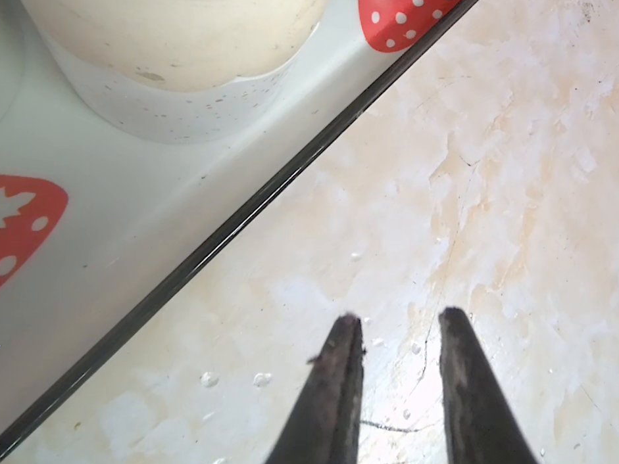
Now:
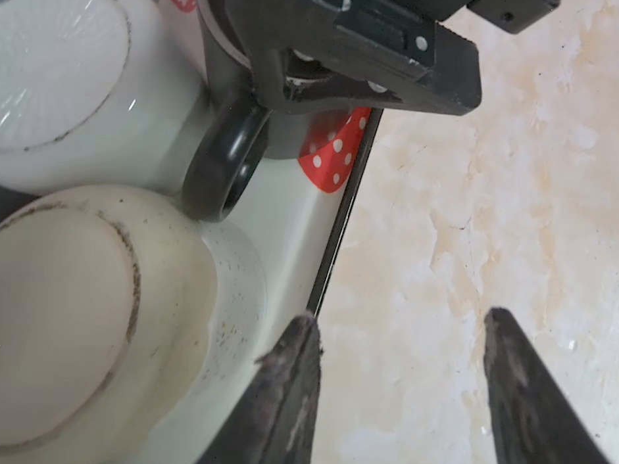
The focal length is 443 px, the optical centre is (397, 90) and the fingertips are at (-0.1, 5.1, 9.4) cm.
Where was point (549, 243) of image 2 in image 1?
[529, 224]
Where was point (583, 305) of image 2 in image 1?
[533, 289]
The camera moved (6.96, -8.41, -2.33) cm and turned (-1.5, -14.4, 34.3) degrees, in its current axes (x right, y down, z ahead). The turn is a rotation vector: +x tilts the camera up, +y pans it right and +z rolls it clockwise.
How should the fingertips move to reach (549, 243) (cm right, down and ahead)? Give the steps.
Match in image 1: (529, 224)
Lens distortion: small
Corrected for the turn = (529, 224) rotated by (1.5, 14.4, -34.3) degrees = (715, 84)
Shift in x = 715 - 549 = 166 px
Pixels from centre = 715 - 397 = 318 px
Depth = (focal length * move right - pixels from centre * move ahead) / shift = (443 * 6.96 - 318 * (-2.33)) / 166 = (3083.28 - (-740.94)) / 166 = 3824.22 / 166 = 23.0 cm
Right of the camera ≈ 7.9 cm
Down from the camera ≈ 7.4 cm
From the fingertips = (right, down, depth) - fingertips = (7.9, 7.4, 23.0) - (-0.1, 5.1, 9.4) = (8.0, 2.3, 13.6) cm
If I closed now, would that point be between the fingertips? no
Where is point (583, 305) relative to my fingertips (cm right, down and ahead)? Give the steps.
Match in image 1: (533, 289)
Lens distortion: small
Corrected for the turn = (533, 289) rotated by (1.5, 14.4, -34.3) degrees = (764, 143)
Shift in x = 764 - 583 = 181 px
Pixels from centre = 764 - 397 = 367 px
Depth = (focal length * move right - pixels from centre * move ahead) / shift = (443 * 6.96 - 367 * (-2.33)) / 181 = (3083.28 - (-855.11)) / 181 = 3938.39 / 181 = 21.8 cm
Right of the camera ≈ 9.1 cm
Down from the camera ≈ 9.9 cm
From the fingertips = (right, down, depth) - fingertips = (9.1, 9.9, 21.8) - (-0.1, 5.1, 9.4) = (9.2, 4.8, 12.4) cm
If I closed now, would that point be between the fingertips? no
